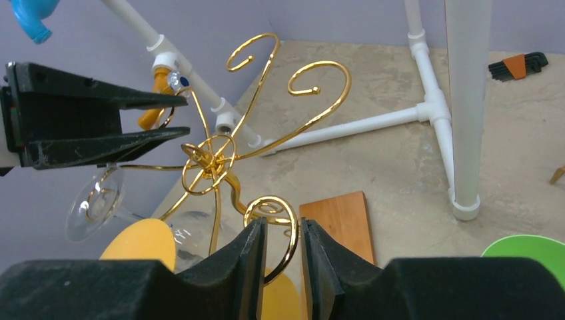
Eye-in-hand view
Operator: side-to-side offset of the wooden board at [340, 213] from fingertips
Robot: 3.6 in to the right
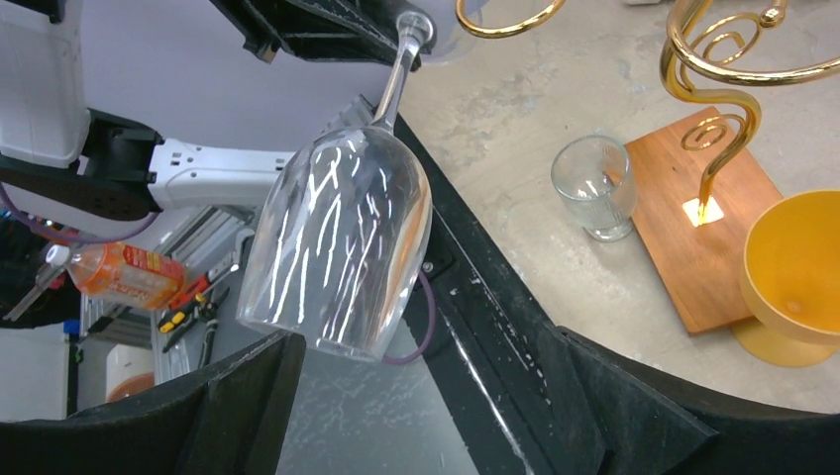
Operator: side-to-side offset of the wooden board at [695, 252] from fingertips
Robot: 9.9 in to the right
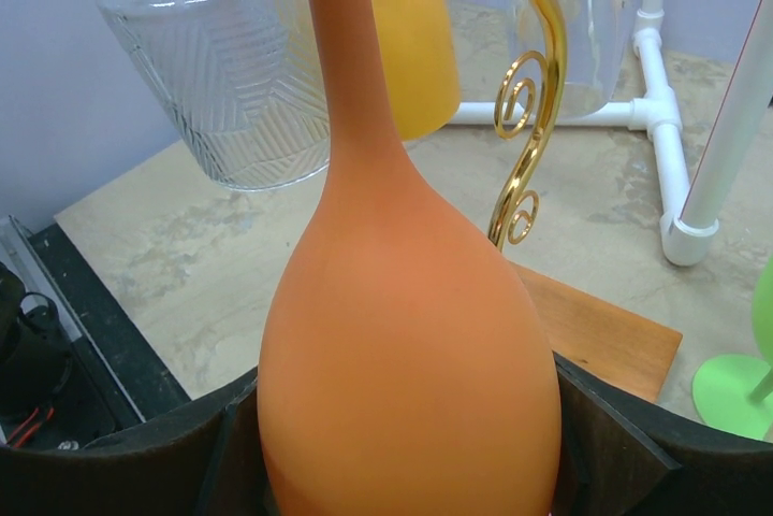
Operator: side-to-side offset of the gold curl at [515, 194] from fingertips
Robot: 1.9 in to the right
